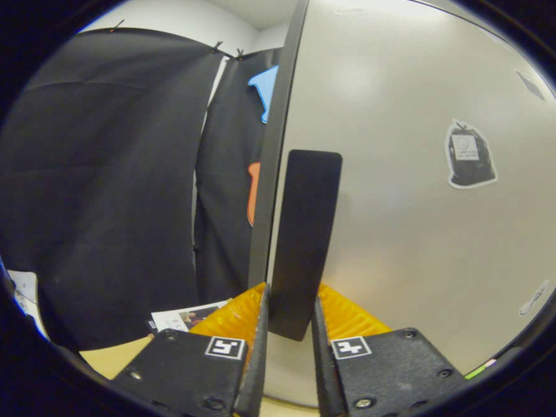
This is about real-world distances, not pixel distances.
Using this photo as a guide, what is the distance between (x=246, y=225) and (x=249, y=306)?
0.82 metres

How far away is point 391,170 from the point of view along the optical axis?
0.12m

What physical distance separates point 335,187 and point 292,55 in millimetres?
164

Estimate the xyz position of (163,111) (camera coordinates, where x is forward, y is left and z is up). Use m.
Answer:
(0.665, 0.488, 0.459)

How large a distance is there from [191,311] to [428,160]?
0.71m

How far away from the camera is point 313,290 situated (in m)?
0.11

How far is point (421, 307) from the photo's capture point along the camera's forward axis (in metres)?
0.11

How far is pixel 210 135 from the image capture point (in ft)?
2.98

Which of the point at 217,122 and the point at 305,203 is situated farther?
the point at 217,122

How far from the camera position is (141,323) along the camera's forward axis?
23.65 inches

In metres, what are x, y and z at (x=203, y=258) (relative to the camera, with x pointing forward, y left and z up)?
(0.962, 0.379, -0.289)

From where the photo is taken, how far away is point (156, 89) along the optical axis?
0.62m

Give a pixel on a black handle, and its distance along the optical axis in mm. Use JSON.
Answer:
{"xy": [302, 241], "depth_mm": 109}

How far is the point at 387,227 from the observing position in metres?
0.12

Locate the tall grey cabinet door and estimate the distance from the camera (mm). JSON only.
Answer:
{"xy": [425, 228], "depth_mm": 108}

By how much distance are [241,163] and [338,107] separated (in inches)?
32.28

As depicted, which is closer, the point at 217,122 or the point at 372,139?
the point at 372,139

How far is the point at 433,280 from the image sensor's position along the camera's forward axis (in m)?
0.10

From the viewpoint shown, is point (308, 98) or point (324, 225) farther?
point (308, 98)
